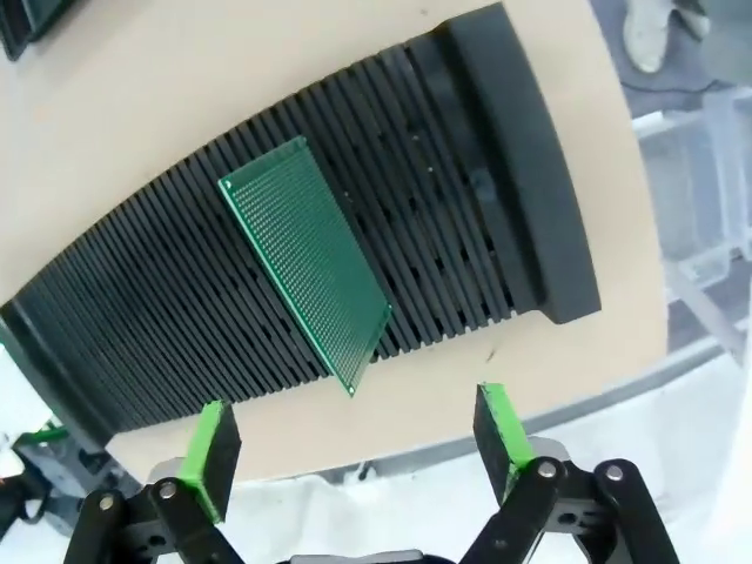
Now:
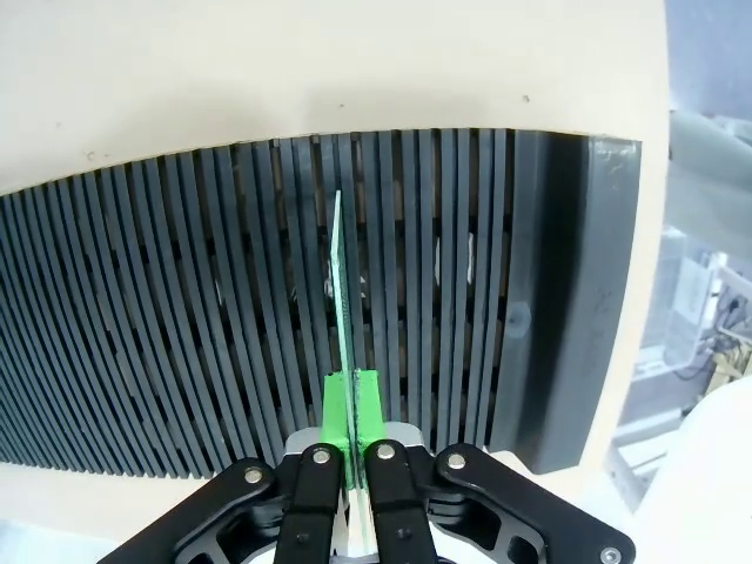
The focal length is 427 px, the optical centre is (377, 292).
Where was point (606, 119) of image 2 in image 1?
out of view
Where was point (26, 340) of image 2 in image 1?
[143, 321]
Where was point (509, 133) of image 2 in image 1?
[403, 46]
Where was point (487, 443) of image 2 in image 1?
[511, 306]
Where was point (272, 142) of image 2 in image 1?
[248, 121]
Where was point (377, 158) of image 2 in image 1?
[317, 105]
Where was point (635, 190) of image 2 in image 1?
[516, 43]
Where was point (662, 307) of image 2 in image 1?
out of view
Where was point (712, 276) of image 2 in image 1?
out of view
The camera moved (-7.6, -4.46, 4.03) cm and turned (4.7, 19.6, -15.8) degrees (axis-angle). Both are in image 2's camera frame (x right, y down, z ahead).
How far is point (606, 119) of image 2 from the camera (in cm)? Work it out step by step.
Match in image 1: out of view, so can't triangulate
Depth by eye ≈ 18.4 cm
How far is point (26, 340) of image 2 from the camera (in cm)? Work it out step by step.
Match in image 1: (143, 321)
Lens distortion: too large to triangulate
Depth by eye ≈ 17.3 cm
